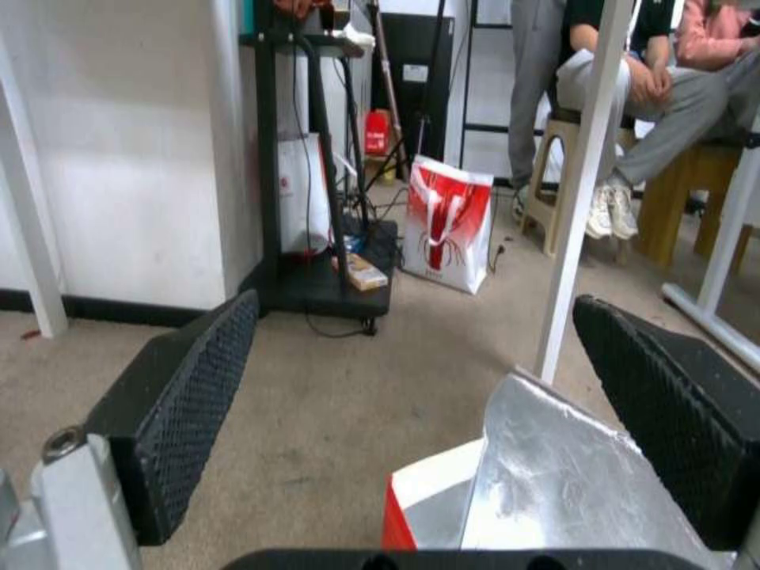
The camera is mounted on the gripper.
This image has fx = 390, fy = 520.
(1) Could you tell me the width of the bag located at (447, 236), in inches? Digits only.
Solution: 11.3
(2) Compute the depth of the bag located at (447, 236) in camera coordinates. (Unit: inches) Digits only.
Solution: 51.2
